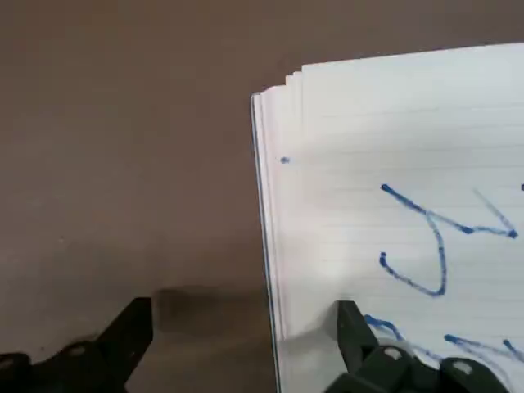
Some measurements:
| L/R offset from the fingertips to the notebook | 6.3 centimeters to the right |
| Up/down to aim the jaws at the notebook (camera frame) | Up |
